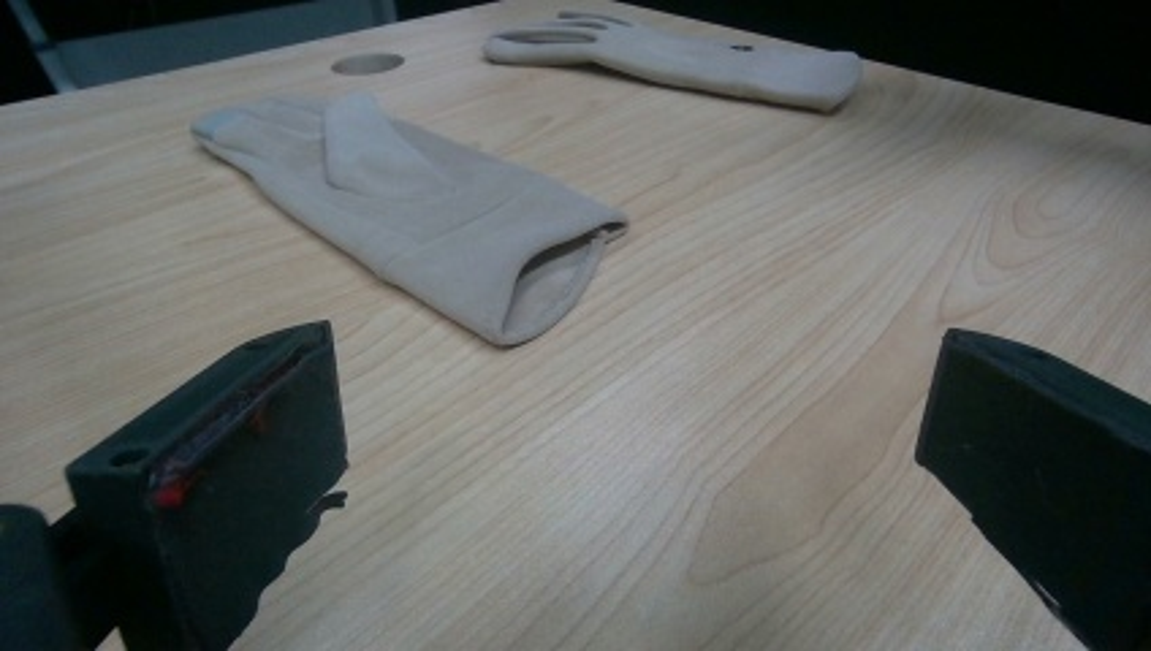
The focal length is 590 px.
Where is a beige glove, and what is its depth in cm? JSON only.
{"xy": [780, 74], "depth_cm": 34.4}
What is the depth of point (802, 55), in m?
0.365
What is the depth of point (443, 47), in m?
0.438
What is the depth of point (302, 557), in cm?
13.3
